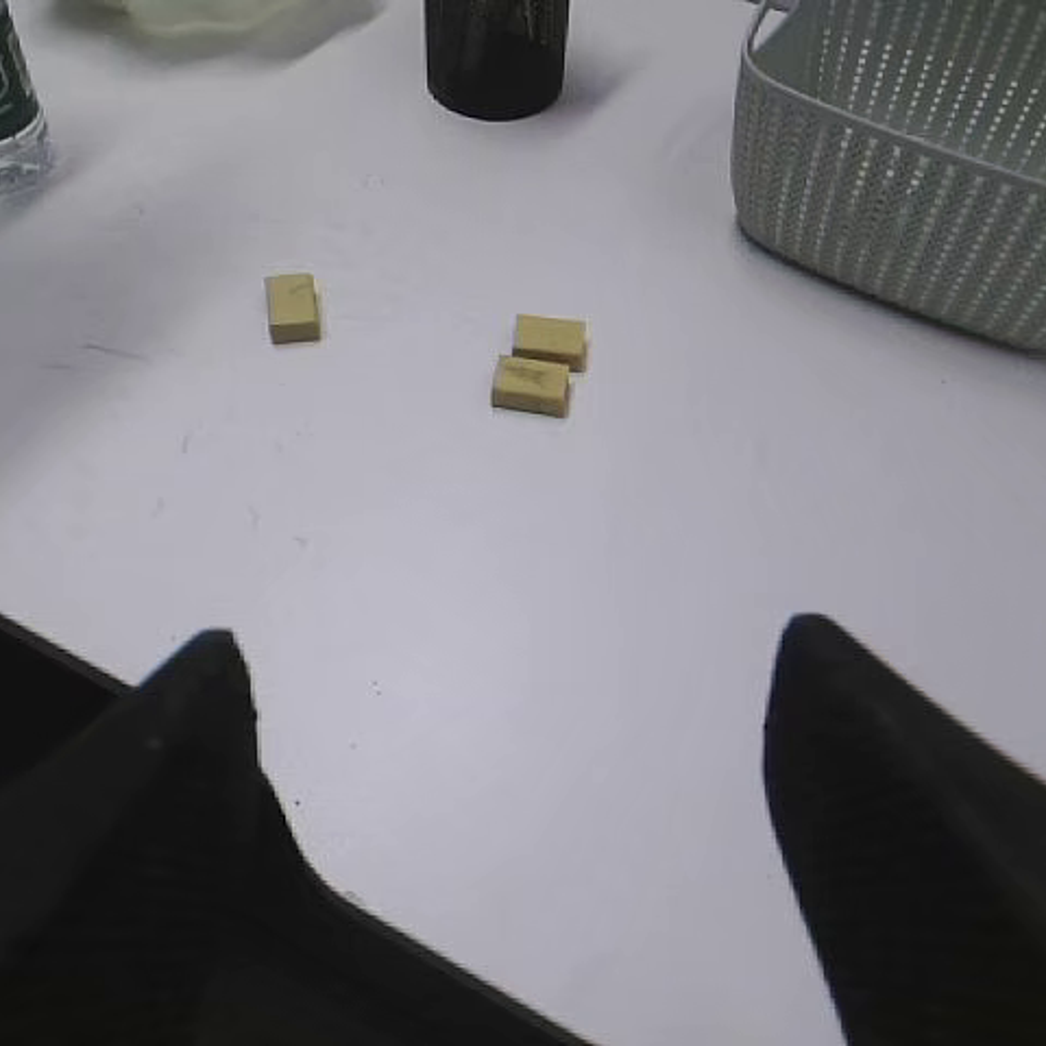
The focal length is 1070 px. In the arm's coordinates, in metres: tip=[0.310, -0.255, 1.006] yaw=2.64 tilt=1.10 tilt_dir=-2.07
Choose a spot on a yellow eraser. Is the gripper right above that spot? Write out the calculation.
Yellow eraser: pixel (534, 386)
Where the gripper would land: below the picture
Offset right in the picture ~ 0.013 m
Offset up in the picture ~ 0.252 m
Picture right, in the arm's axes = (cos(yaw), sin(yaw)) = (cos(2.64), sin(2.64)) = (-0.877, 0.481)
Picture up, in the arm's axes = (-sin(yaw), cos(yaw)) = (-0.481, -0.877)
Move = offset right * picture right + offset up * picture up = 0.013 * (-0.877, 0.481) + 0.252 * (-0.481, -0.877) = (-0.133, -0.215) m
Goal = tip + move = (0.310, -0.255) + (-0.133, -0.215) = (0.177, -0.470) m
Length of the move = sqrt((-0.133)**2 + (-0.215)**2) = 0.253 m
Lined up (within 0.02 m)? 0.253 >= 0.02, so no
